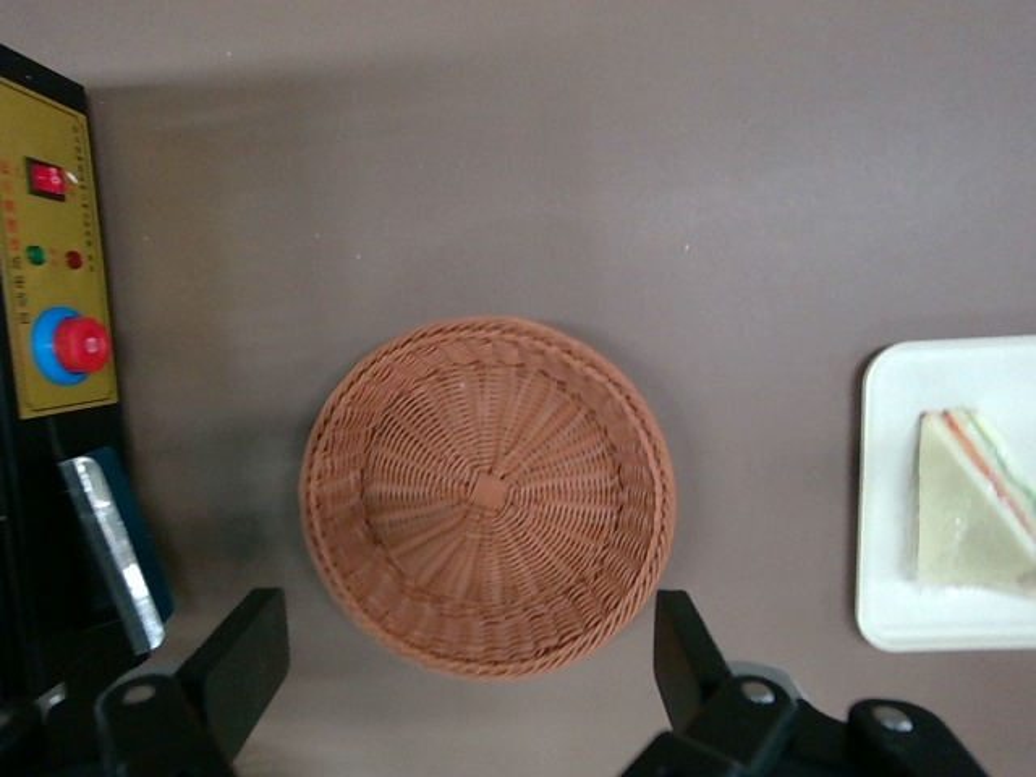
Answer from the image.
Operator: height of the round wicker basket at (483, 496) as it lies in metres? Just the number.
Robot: 0.059
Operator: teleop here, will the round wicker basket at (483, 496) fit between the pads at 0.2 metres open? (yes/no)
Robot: No
